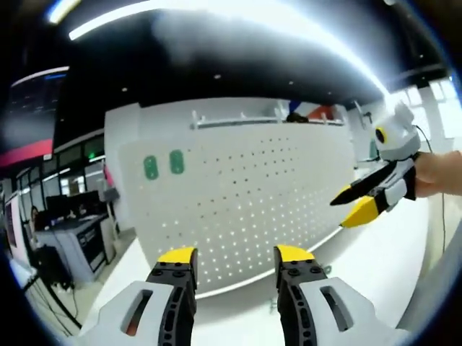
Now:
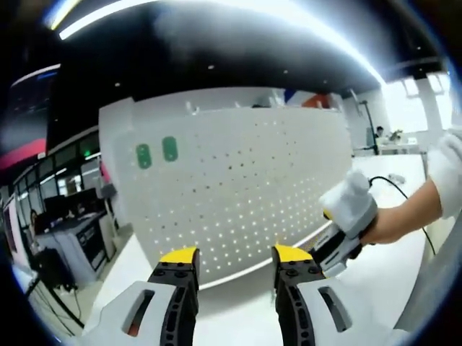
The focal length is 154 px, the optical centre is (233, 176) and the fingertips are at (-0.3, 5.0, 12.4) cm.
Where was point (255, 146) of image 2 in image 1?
[259, 160]
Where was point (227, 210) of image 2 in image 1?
[230, 223]
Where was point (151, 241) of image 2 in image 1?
[154, 248]
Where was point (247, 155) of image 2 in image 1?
[252, 169]
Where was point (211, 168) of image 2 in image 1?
[216, 181]
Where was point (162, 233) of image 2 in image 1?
[165, 242]
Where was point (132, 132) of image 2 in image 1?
[140, 143]
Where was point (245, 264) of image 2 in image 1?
[245, 276]
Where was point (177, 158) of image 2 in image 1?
[183, 171]
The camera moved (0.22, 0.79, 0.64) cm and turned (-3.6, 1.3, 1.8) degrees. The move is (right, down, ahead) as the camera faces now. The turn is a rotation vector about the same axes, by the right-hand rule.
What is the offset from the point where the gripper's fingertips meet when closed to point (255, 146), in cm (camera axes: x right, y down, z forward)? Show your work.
Same point in image 1: (259, 160)
Lens distortion: small
Corrected for the turn = (259, 160) rotated by (3.6, -1.3, -1.8) degrees = (255, 149)
Shift in y = 149 - 146 = 3 px, too small to triangulate
Depth by eye ≈ 31.7 cm
Right of the camera = (x - centre x) × depth / focal length = (255 - 233) × 31.7 / 154 = 4.5 cm
Down from the camera = (y - centre y) × depth / focal length = (146 - 176) × 31.7 / 154 = -6.2 cm
Offset = (right, down, depth) - fingertips = (4.5, -6.2, 31.7) - (-0.3, 5.0, 12.4) = (4.8, -11.2, 19.3) cm
If I closed now, would that point be between the fingertips? no
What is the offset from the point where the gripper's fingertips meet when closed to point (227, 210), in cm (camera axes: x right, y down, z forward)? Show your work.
Same point in image 1: (230, 223)
Lens distortion: small
Corrected for the turn = (230, 223) rotated by (3.6, -1.3, -1.8) degrees = (228, 213)
Shift in y = 213 - 210 = 3 px, too small to triangulate
Depth by eye ≈ 30.1 cm
Right of the camera ≈ -1.1 cm
Down from the camera ≈ 6.9 cm
Offset = (right, down, depth) - fingertips = (-1.1, 6.9, 30.1) - (-0.3, 5.0, 12.4) = (-0.8, 1.9, 17.7) cm
If I closed now, would that point be between the fingertips? no
